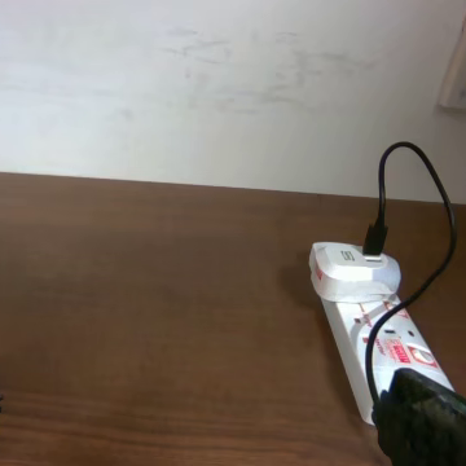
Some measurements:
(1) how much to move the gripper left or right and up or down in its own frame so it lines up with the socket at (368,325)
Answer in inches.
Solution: The in-plane displacement from the gripper axis to the socket at (368,325) amounts to 5.6 in to the right and 5.3 in down.
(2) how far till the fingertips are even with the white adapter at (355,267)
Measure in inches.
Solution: About 9.3 in, forward only.
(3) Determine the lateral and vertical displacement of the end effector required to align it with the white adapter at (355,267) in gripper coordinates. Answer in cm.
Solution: The sideways and vertical offset from the gripper's axis to the white adapter at (355,267) is 13.7 cm to the right and 10.2 cm down.
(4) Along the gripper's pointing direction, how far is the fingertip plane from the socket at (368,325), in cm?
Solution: That'd be 20.1 cm.
